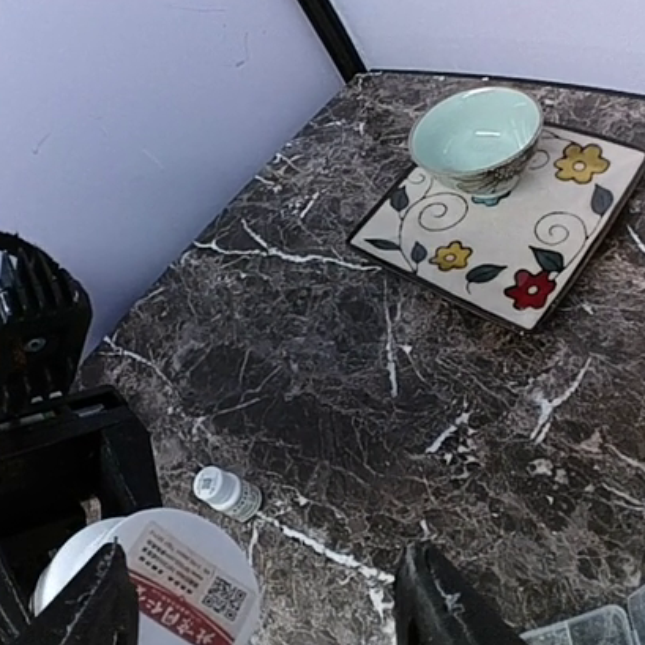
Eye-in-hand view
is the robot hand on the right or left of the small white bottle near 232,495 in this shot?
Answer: right
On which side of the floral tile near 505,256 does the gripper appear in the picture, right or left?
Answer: left
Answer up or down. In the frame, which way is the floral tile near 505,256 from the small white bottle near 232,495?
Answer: up
